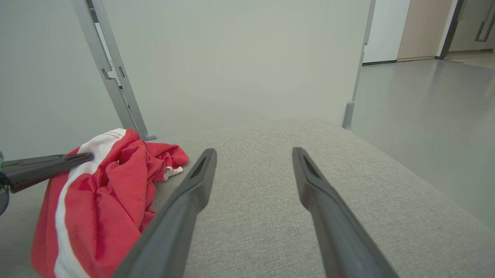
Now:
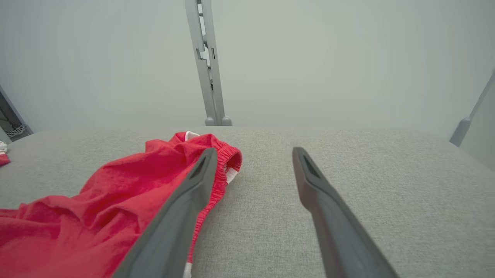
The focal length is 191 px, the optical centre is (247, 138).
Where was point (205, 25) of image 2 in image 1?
[107, 45]
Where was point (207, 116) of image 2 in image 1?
hidden
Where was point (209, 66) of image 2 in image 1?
[119, 86]
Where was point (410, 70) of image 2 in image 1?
[300, 70]
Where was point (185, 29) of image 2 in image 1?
[85, 50]
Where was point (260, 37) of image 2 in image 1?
[168, 53]
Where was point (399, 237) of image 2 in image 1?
[280, 194]
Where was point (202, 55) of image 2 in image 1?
[109, 74]
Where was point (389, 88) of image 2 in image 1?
[288, 86]
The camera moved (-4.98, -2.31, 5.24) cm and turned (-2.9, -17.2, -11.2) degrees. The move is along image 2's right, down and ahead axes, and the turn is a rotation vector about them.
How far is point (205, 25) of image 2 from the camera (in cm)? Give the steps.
In image 1: (107, 45)
Lens distortion: small
Without the rotation = (107, 45) rotated by (2.9, 17.2, 11.2) degrees = (196, 29)
Shift in x = 196 − 205 = -9 px, too small to triangulate
Estimated depth ≈ 62.3 cm
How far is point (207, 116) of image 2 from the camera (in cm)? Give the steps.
In image 1: hidden, so can't triangulate
Estimated depth ≈ 79.5 cm
